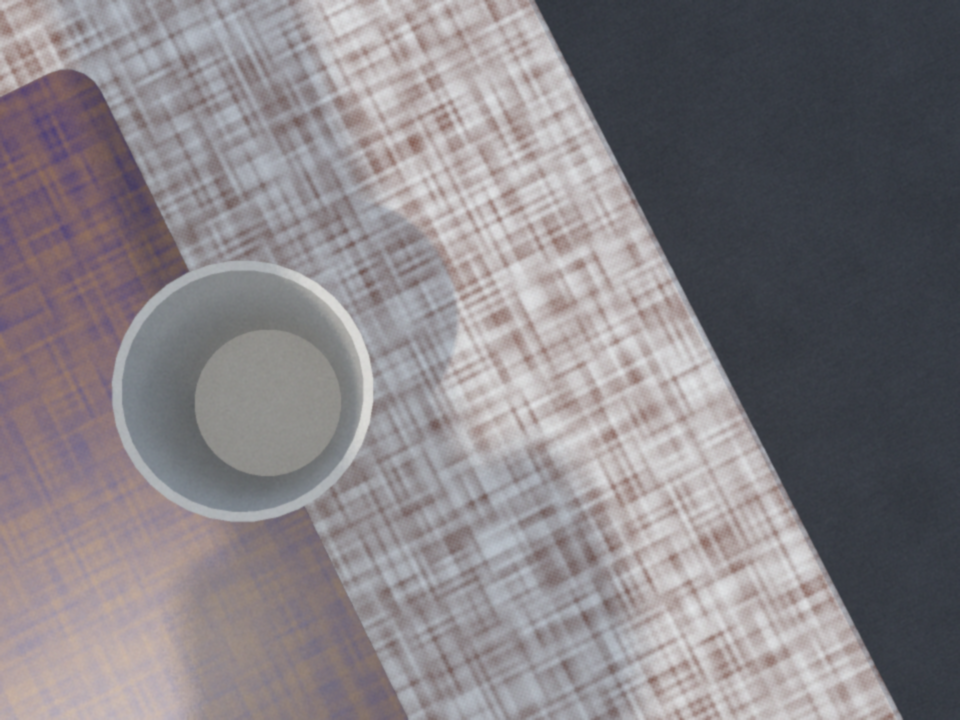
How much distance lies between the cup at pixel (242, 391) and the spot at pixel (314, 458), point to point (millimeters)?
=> I get 35 millimetres.
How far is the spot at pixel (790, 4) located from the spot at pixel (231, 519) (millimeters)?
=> Somewhere around 1107 millimetres.
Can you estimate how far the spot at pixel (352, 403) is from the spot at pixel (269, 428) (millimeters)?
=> About 56 millimetres apart.
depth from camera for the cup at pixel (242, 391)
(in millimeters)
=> Somewhere near 790 millimetres.
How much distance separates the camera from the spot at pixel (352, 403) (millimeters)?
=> 745 millimetres or so.
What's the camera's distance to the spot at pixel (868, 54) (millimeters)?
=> 1714 millimetres or so.
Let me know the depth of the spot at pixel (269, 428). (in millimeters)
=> The camera is 789 millimetres from the spot at pixel (269, 428).
